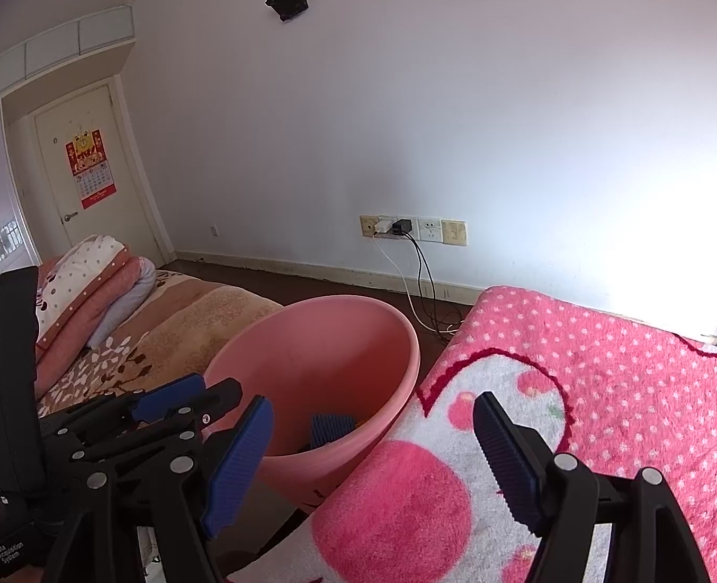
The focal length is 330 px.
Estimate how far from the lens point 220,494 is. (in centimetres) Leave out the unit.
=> 6.4
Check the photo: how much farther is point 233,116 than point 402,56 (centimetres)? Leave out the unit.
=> 56.9
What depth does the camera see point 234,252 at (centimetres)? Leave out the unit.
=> 207.7
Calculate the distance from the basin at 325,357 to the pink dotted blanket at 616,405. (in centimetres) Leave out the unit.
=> 33.0
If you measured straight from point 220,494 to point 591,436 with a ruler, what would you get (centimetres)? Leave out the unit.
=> 24.2
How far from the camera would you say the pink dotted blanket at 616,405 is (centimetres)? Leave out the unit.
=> 18.8
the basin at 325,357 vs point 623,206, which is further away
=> point 623,206
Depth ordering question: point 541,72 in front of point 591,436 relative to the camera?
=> no
